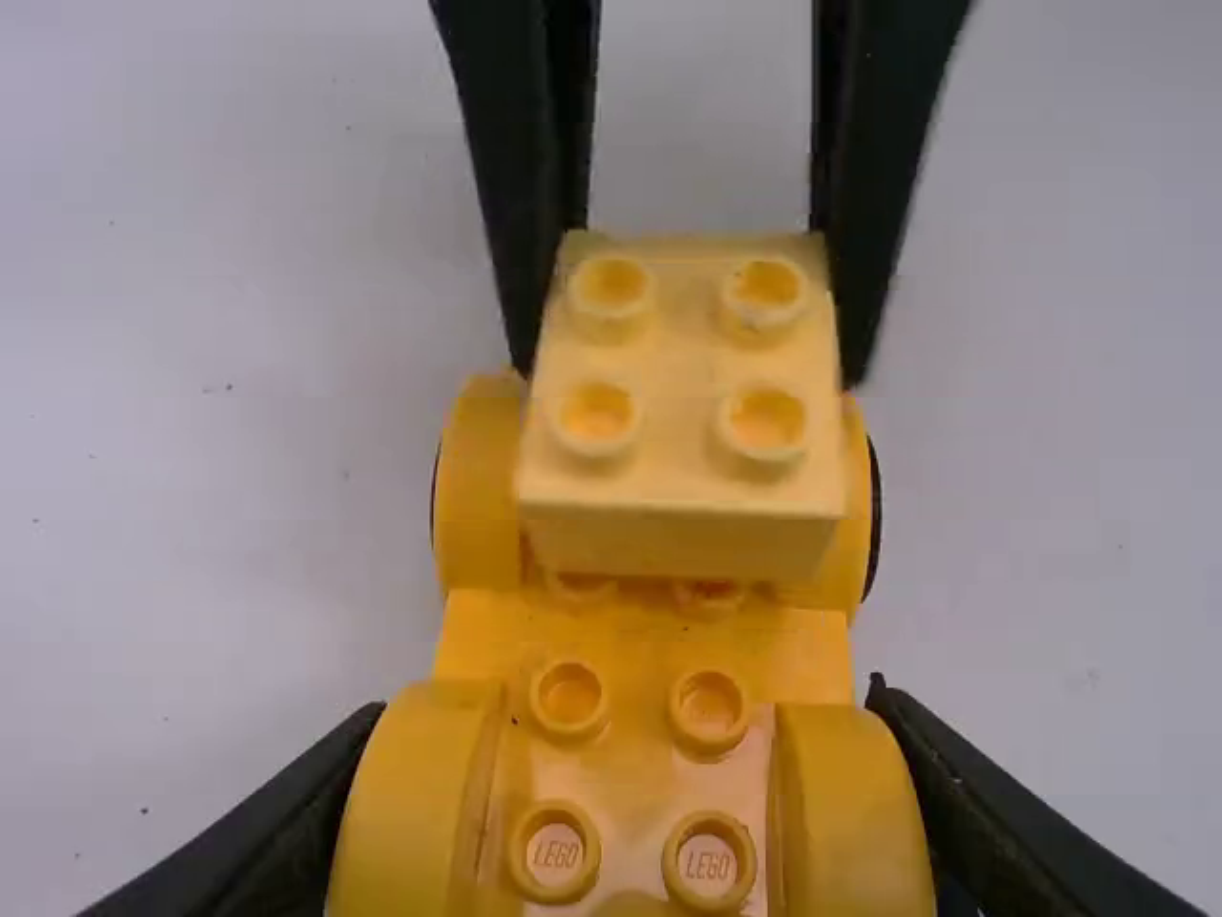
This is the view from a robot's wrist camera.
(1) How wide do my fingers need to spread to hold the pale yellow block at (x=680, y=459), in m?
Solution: About 0.032 metres.
